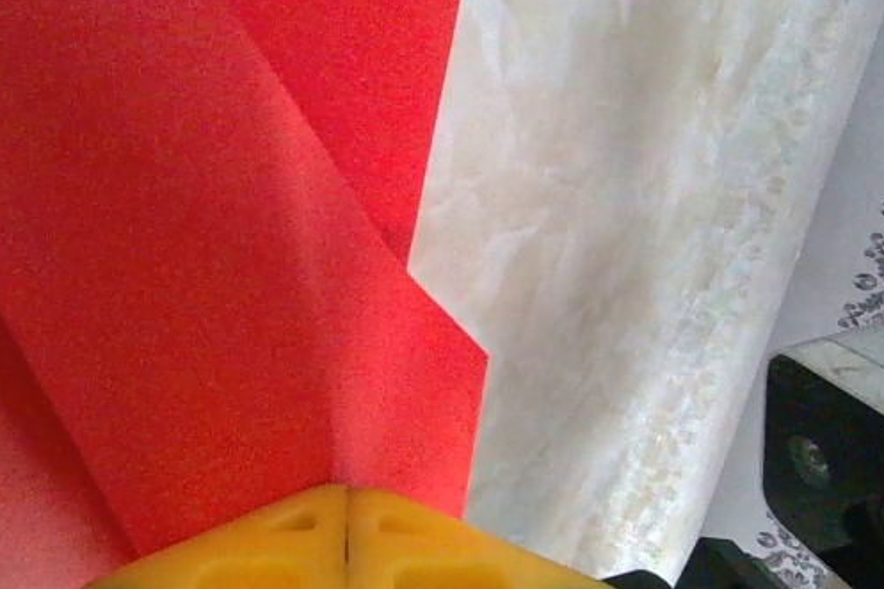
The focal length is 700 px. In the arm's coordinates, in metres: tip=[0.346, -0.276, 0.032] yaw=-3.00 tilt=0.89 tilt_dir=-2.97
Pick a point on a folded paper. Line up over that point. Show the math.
Folded paper: pixel (141, 189)
Where the gripper would land: (267, 473)
Gap right in the image ≈ -0.018 m
Gap up in the image ≈ 0.049 m
Image right, in the arm's axes = (cos(yaw), sin(yaw)) = (cos(-3.00), sin(-3.00)) = (-0.990, -0.141)
Image up, in the arm's axes = (-sin(yaw), cos(yaw)) = (0.141, -0.990)
Move = gap right × image right + gap up × image up = -0.018 × (-0.990, -0.141) + 0.049 × (0.141, -0.990) = (0.025, -0.046) m
New position = tip + move = (0.346, -0.276) + (0.025, -0.046) = (0.371, -0.322) m
Distance to move = √(0.025² + (-0.046)²) = 0.052 m
Already lined up (within 0.02 m)? 0.052 ≥ 0.02, so no
